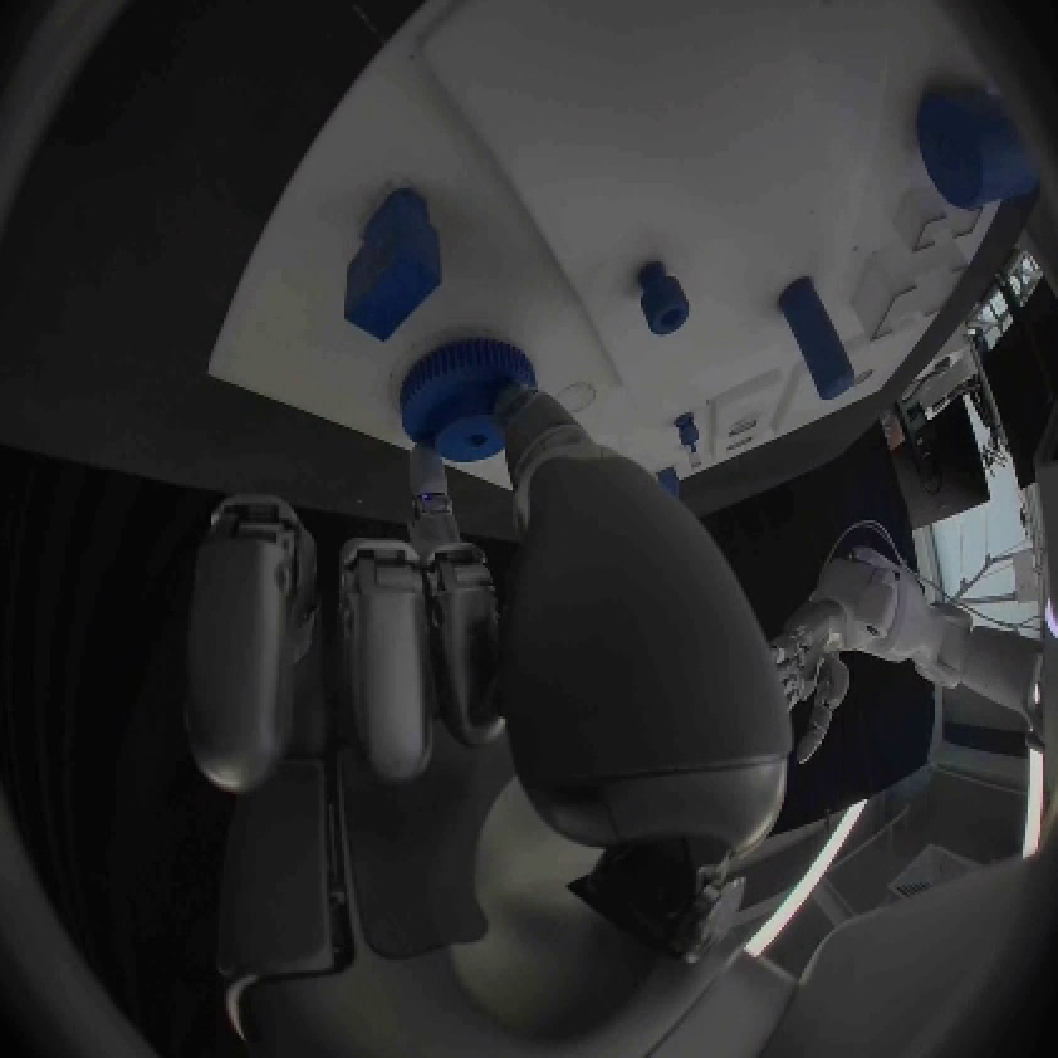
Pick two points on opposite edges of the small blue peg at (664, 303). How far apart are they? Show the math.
Physical size: about 1.7 cm
Endpoints: (649, 265), (675, 330)
Apparent size = sqrt((675 - 649)^2 + (330 - 265)^2) = 70 px
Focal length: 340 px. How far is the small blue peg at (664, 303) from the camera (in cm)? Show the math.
Distance = focal length * physical size / apparent size = 340 * 1.7 / 70 = 8.3 cm
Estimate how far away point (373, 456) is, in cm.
18.6
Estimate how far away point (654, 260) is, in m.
0.084
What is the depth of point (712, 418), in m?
0.215
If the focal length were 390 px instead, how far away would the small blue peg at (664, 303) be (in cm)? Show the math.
Distance = focal length * physical size / apparent size = 390 * 1.7 / 70 = 9.5 cm
